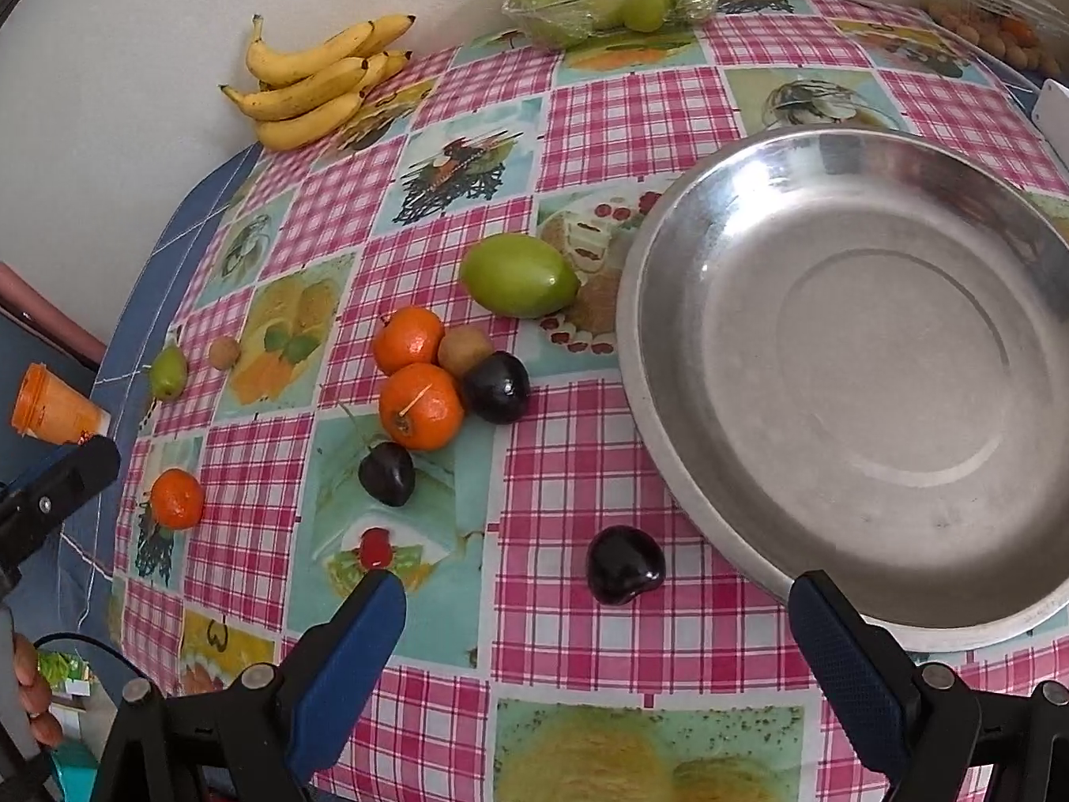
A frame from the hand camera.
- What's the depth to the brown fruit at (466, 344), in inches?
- 8.1 inches.
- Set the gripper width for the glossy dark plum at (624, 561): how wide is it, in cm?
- It measures about 2.8 centimetres.
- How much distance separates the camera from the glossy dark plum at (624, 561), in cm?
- Around 15.9 centimetres.
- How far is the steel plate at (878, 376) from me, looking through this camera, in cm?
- I'd say 17.7 centimetres.
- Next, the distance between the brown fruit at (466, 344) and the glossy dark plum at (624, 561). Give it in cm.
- About 11.6 centimetres, straight-line.
